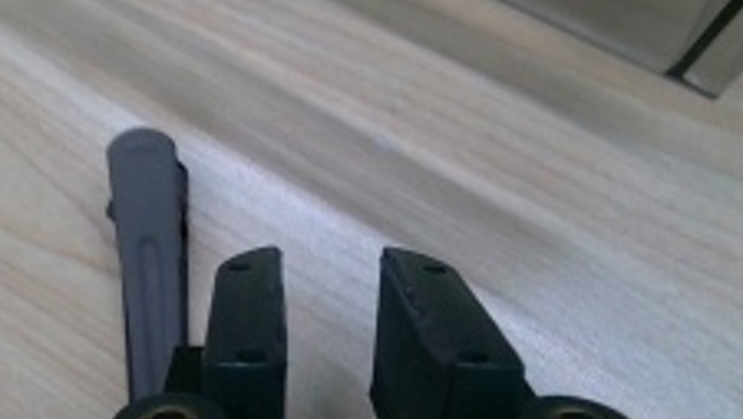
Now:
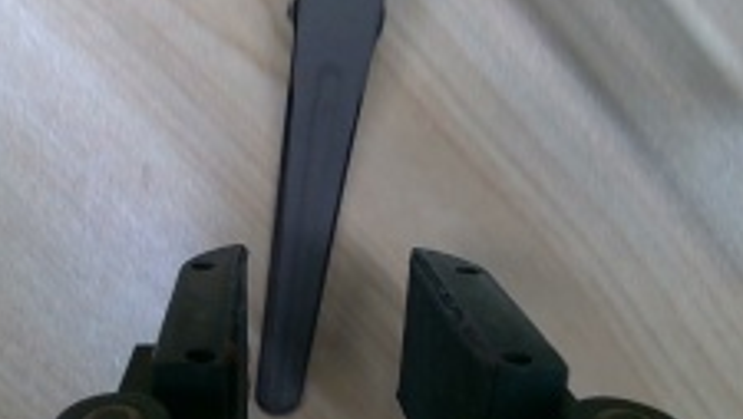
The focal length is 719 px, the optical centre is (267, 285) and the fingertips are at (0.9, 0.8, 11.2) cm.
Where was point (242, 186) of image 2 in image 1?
[94, 372]
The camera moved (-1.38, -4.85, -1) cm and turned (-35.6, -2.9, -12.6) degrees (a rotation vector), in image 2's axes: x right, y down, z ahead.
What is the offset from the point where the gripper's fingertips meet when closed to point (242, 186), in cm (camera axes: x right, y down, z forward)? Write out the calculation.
In image 1: (94, 372)
Lens distortion: small
With the camera's turn undone = (94, 372) rotated by (35.6, 2.9, 12.6) degrees = (149, -148)
Shift in y = -148 - 186 = -334 px
Pixels from centre = -148 - 285 = -433 px
Depth = (focal length * move down - pixels from centre * move ahead) / shift = (719 * (-4.85) - (-433) * (-1)) / (-334) = (-3487.15 - 433) / (-334) = -3920.15 / (-334) = 11.7 cm
Right of the camera = (x - centre x) * depth / focal length = (242 - 267) * 11.7 / 719 = -0.4 cm
Down from the camera = (y - centre y) * depth / focal length = (186 - 285) * 11.7 / 719 = -1.6 cm
From the fingertips = (right, down, depth) - fingertips = (-0.4, -1.6, 11.7) - (0.9, 0.8, 11.2) = (-1.3, -2.4, 0.5) cm
Is that point where the fingertips would close? no
